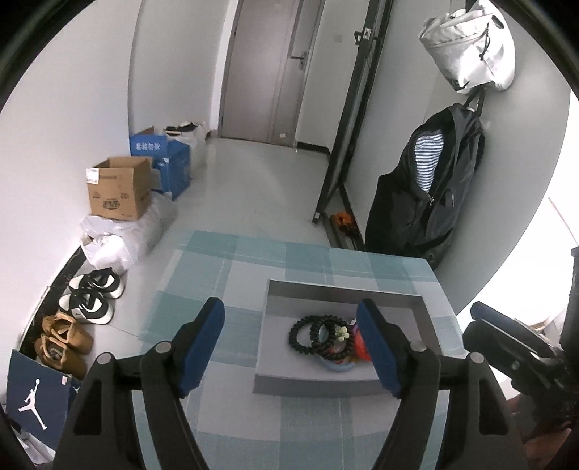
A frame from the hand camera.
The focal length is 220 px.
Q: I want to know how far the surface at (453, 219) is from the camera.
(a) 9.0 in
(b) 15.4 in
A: (b)
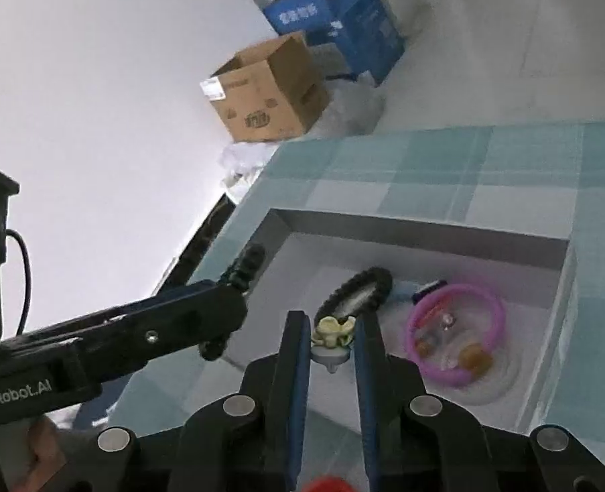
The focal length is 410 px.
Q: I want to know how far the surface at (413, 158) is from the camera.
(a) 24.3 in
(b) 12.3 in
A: (b)
